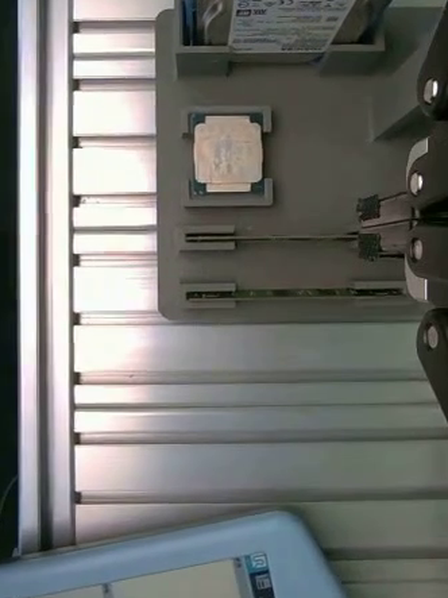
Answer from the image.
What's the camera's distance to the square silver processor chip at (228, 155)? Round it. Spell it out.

thirty-three centimetres

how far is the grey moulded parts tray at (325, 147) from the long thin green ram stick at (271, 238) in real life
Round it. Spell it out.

seven centimetres

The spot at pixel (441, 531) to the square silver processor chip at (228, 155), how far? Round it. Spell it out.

twenty-nine centimetres

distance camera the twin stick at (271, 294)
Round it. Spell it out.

thirty-five centimetres

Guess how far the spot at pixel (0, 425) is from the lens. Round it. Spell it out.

one hundred seventeen centimetres

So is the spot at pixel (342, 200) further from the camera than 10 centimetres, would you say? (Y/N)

Y

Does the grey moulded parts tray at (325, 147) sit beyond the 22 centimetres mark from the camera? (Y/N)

Y

